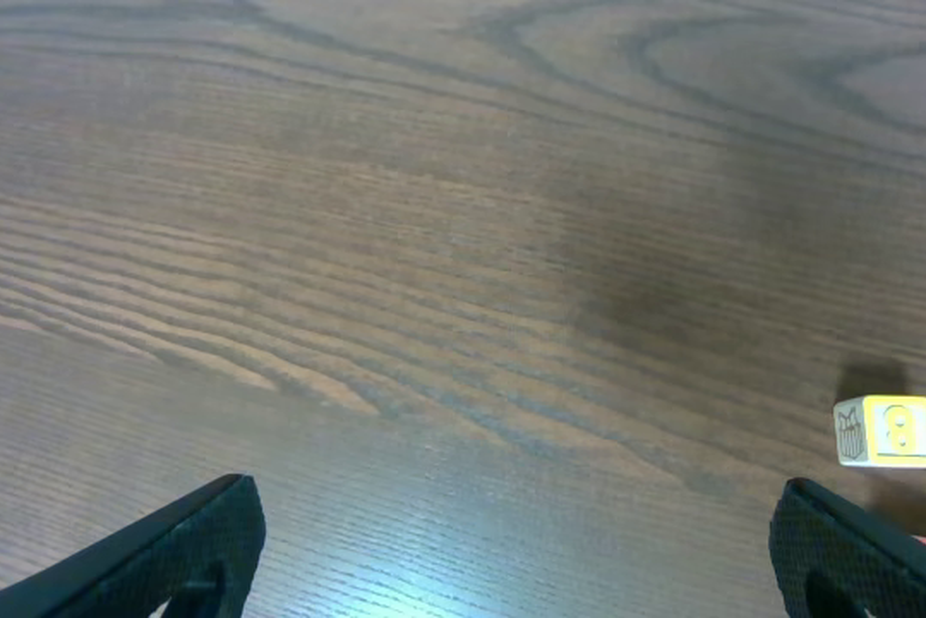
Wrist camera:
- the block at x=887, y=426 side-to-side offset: 16.4 cm right
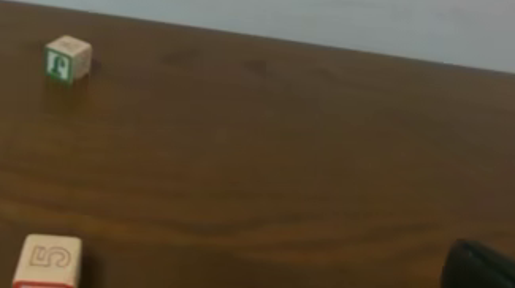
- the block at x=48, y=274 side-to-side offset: 6.9 cm left
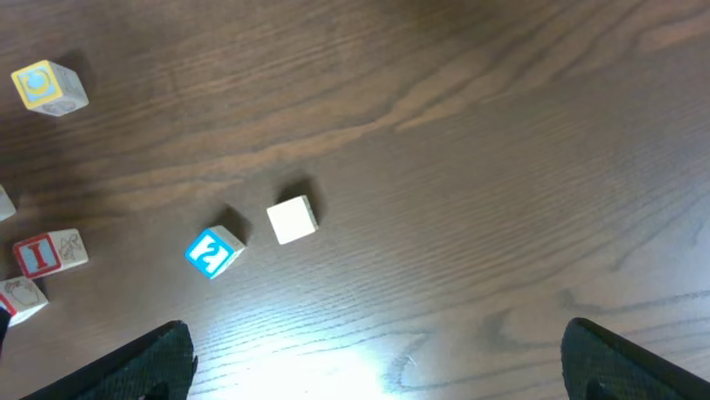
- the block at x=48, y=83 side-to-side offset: 24.8 cm left
